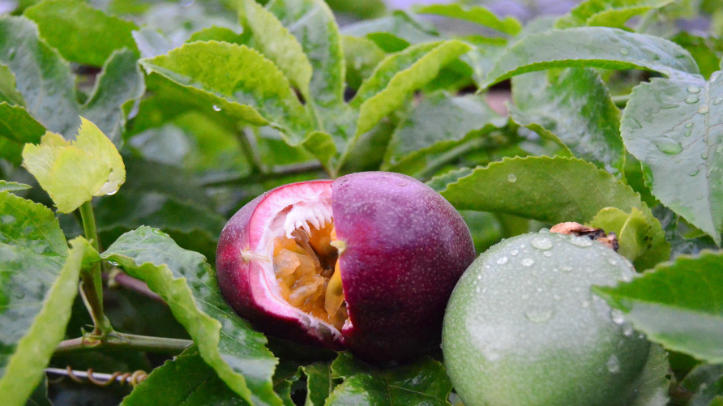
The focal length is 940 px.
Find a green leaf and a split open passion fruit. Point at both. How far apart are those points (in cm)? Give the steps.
Green leaf: at (553, 196), depth ≈ 25.3 cm
Split open passion fruit: at (346, 263), depth ≈ 22.5 cm
Offset across the image ≈ 5.7 cm
Depth offset = 25.3 − 22.5 = 2.8 cm
Total distance = √(offset across the image² + depth offset²) = √(5.7² + 2.8²) = 6.4 cm
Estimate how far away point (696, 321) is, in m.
0.201
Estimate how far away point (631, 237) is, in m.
0.235
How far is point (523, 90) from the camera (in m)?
0.319
